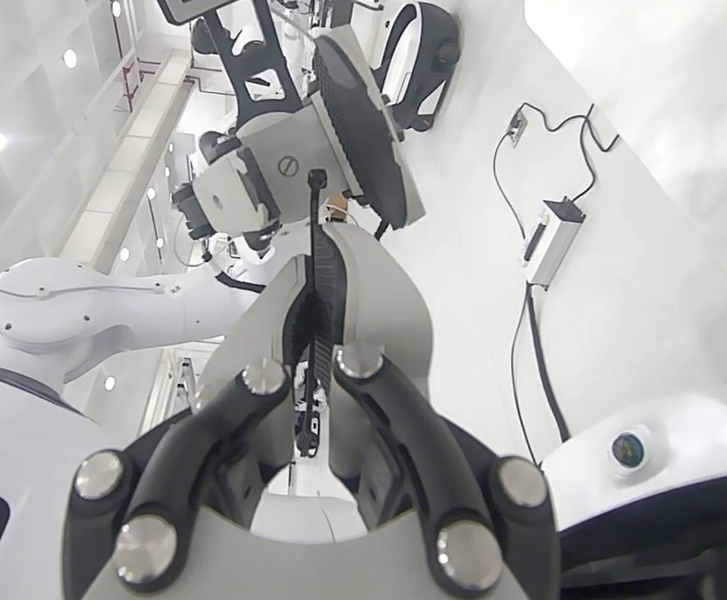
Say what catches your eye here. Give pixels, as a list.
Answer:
- black zip tie (314, 206)

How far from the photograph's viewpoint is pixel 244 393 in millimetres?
83

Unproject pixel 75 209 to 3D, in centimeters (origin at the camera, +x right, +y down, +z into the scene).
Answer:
(-313.6, -98.7, 432.6)

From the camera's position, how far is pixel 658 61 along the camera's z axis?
0.967 ft

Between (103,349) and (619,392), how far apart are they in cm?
117.7

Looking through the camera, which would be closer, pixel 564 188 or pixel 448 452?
pixel 448 452

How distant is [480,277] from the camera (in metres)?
1.891

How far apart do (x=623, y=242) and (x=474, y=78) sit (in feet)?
4.363

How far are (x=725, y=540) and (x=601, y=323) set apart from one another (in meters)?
0.677

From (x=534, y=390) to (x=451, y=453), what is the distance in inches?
60.24

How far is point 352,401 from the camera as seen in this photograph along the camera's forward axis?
0.088 metres

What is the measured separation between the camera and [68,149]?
4067 millimetres

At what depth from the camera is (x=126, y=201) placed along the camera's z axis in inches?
179.60

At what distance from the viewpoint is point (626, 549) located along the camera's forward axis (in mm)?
740

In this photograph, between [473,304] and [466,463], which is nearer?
[466,463]

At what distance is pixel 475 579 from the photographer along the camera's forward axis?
0.192 feet

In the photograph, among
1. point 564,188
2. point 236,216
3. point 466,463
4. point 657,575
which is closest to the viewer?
point 466,463

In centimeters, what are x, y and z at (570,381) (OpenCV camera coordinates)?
(58.3, 22.2, 134.8)
